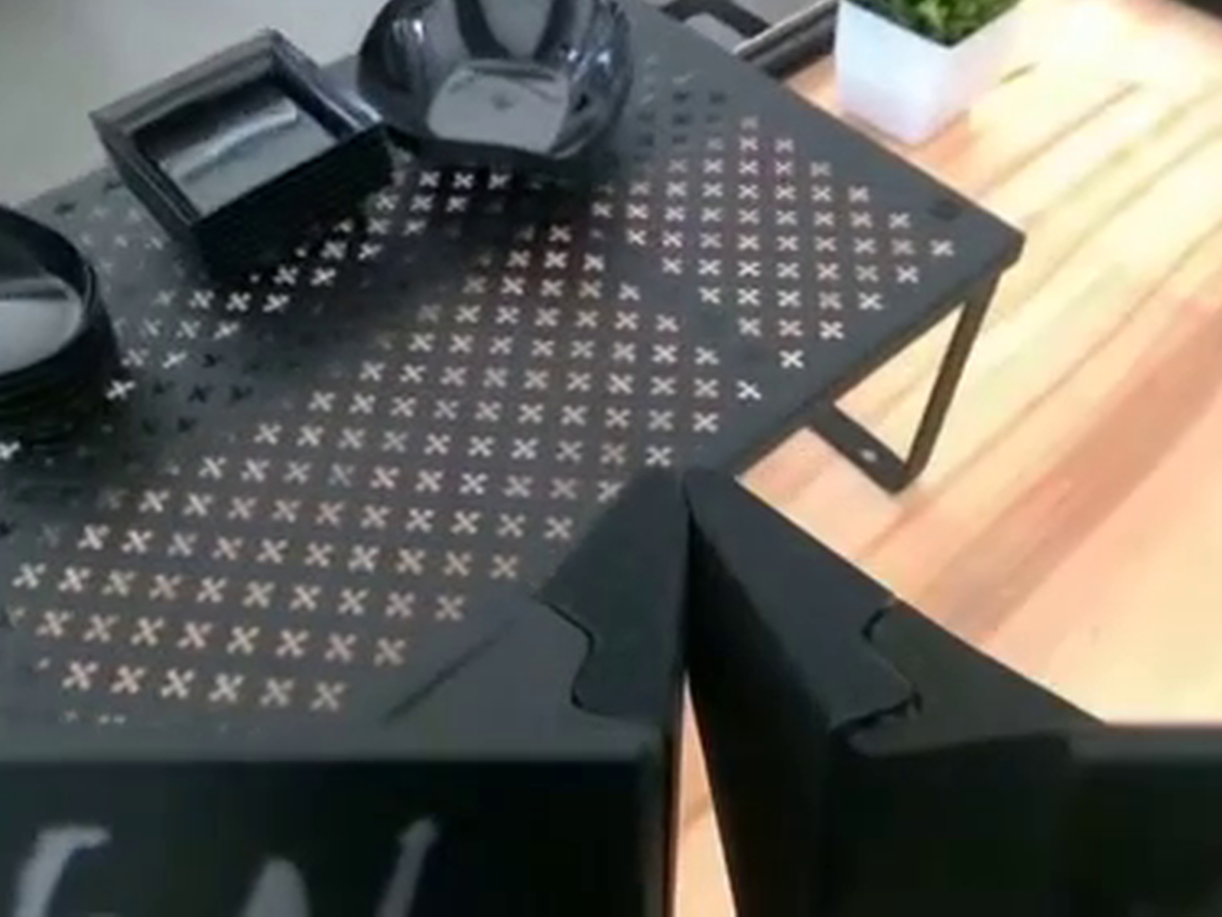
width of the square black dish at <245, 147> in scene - 63mm
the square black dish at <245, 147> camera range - 309mm
